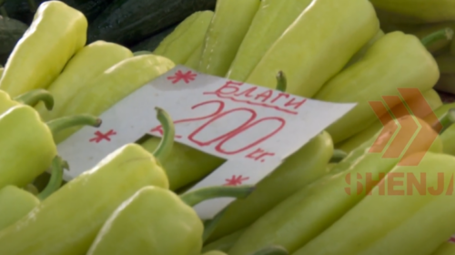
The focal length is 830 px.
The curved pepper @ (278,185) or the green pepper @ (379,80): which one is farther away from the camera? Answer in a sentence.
The green pepper is more distant.
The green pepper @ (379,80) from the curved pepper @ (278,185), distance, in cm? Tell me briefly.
~12.7 cm
